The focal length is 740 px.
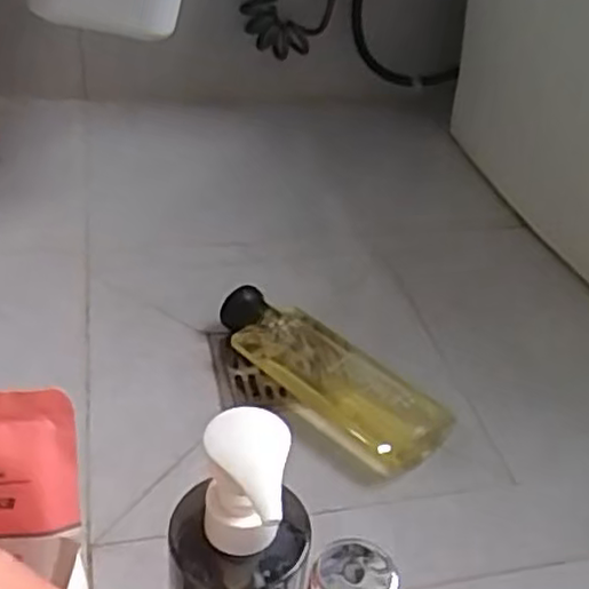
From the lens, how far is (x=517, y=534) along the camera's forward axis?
20.07 inches

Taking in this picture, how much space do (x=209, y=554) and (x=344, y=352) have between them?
0.986ft

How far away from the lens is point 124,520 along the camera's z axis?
49.5 centimetres

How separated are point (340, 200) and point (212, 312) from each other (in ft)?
0.720

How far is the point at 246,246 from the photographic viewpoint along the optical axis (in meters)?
0.756

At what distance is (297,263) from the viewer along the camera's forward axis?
73.9cm

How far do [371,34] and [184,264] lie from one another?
1.360 feet

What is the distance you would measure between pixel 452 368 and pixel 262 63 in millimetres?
508

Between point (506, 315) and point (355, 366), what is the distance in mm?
205

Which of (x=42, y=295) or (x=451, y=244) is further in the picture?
(x=451, y=244)

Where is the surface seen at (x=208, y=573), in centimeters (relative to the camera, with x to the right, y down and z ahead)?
(-3.5, 11.5, 31.0)

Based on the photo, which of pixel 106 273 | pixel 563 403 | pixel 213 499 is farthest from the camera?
pixel 106 273

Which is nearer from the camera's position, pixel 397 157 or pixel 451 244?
pixel 451 244

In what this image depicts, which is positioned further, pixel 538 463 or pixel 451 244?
pixel 451 244

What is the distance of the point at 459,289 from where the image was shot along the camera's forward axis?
71.6cm

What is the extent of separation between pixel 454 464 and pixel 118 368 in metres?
0.281

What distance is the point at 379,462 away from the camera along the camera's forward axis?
553 millimetres

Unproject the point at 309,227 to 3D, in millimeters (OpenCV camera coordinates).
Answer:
(16, -71, 781)

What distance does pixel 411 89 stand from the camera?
98.1 centimetres

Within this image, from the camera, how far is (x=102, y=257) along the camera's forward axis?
71.6cm

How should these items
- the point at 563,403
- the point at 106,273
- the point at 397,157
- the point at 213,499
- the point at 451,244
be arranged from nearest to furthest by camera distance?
the point at 213,499, the point at 563,403, the point at 106,273, the point at 451,244, the point at 397,157

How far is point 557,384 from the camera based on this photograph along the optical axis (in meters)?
0.646

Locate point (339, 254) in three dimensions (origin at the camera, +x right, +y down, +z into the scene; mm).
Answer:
(45, -40, 742)
